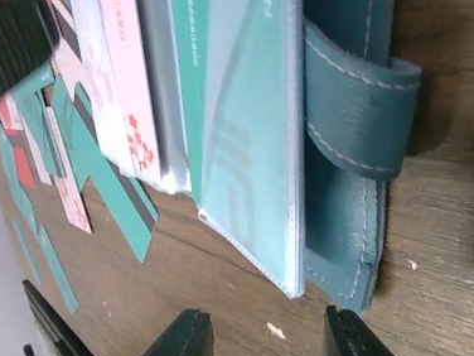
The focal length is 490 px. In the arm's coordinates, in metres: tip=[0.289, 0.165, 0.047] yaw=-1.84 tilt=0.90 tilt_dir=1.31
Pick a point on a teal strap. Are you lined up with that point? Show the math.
Teal strap: pixel (363, 104)
Going straight down, the gripper lands at: (381, 271)
Offset right in the picture ≈ 0.002 m
Offset up in the picture ≈ 0.043 m
Picture right, in the arm's axes = (cos(yaw), sin(yaw)) = (cos(-1.84), sin(-1.84)) = (-0.266, -0.964)
Picture up, in the arm's axes = (-sin(yaw), cos(yaw)) = (0.964, -0.266)
Move = offset right · picture right + offset up · picture up = 0.002 · (-0.266, -0.964) + 0.043 · (0.964, -0.266) = (0.041, -0.013) m
New position = tip + move = (0.289, 0.165) + (0.041, -0.013) = (0.330, 0.152) m
Distance to move = √(0.041² + (-0.013)²) = 0.043 m
Lined up (within 0.02 m)? 0.043 ≥ 0.02, so no
